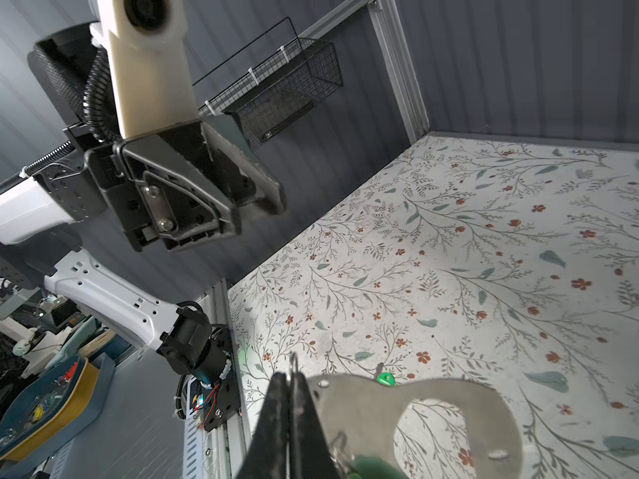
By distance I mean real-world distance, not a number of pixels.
Q: How far would I have to move to get from the point at (44, 174) to the point at (378, 237) in a straight line? Answer in a sentence.
A: The actual distance between the point at (44, 174) and the point at (378, 237) is close to 534mm.
Q: Tell me by how much the point at (378, 237) is farther from the camera than the point at (591, 265). Answer in a sentence.
A: Relative to the camera, the point at (378, 237) is deeper than the point at (591, 265) by 220mm.
Q: Relative to the camera, is the point at (44, 174) farther off than the point at (112, 163)? (Y/N)
A: Y
Q: From where this photo was taken, how far away is the point at (527, 330)? Tell me briefly.
A: The camera is separated from the point at (527, 330) by 351mm.
Q: Is the point at (305, 448) farther from the camera than the point at (488, 183), or is it the other way around? Answer in a sentence.
A: Between the point at (305, 448) and the point at (488, 183), the greater distance from the camera belongs to the point at (488, 183).
